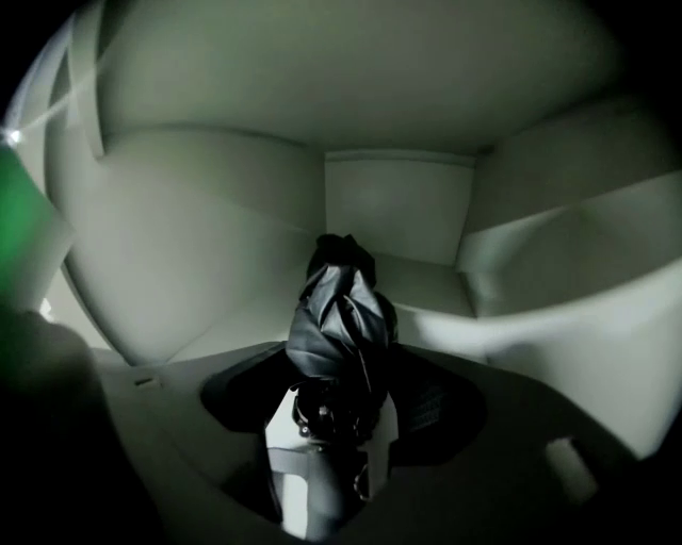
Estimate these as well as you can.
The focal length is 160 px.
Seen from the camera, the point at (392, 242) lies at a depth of 12.4 in.
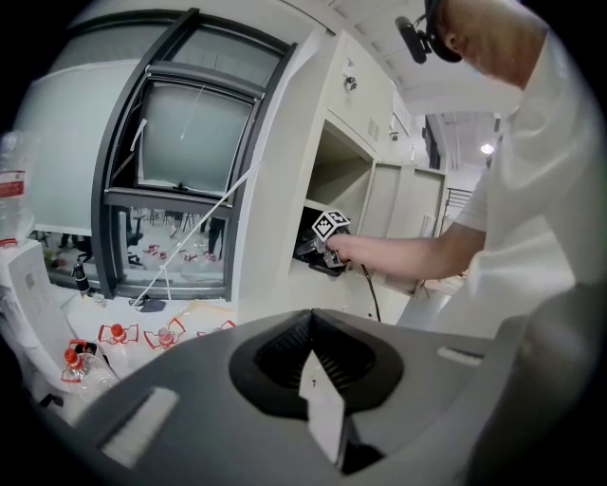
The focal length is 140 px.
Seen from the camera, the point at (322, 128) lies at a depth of 13.0 in.
